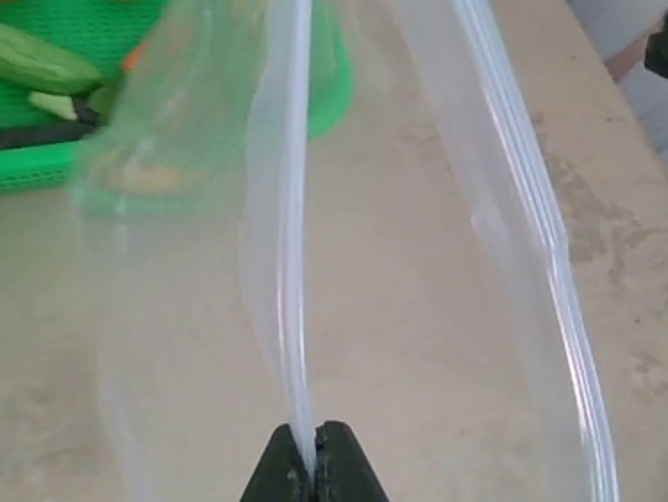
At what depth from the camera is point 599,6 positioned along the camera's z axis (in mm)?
894

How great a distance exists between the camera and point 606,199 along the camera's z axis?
2.387ft

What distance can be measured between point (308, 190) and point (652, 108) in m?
0.528

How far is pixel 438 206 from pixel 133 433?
0.326m

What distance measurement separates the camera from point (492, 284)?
0.608 m

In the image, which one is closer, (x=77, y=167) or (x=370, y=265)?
(x=77, y=167)

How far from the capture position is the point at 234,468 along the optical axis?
441 mm

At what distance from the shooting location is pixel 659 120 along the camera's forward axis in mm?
862

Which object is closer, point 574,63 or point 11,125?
point 11,125

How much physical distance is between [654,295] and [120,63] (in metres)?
0.543

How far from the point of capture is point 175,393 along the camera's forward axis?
44.5cm

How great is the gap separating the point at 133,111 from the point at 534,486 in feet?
1.340

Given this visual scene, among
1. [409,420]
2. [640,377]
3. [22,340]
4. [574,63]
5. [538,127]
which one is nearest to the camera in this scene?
[22,340]

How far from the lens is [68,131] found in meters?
0.464

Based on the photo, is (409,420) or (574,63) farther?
(574,63)

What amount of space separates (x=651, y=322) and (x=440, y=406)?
27.0 centimetres

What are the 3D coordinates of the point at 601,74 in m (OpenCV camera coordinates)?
(0.312, -0.208, 0.819)

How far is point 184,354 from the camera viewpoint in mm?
456

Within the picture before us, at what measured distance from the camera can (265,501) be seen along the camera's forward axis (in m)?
0.074

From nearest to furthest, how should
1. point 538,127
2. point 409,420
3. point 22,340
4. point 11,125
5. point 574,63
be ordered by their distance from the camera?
point 22,340
point 11,125
point 409,420
point 538,127
point 574,63

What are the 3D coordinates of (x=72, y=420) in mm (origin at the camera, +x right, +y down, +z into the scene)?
(-157, 102, 414)

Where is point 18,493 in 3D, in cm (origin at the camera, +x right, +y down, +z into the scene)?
(-17.7, 13.6, 38.7)

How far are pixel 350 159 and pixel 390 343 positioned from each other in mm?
161
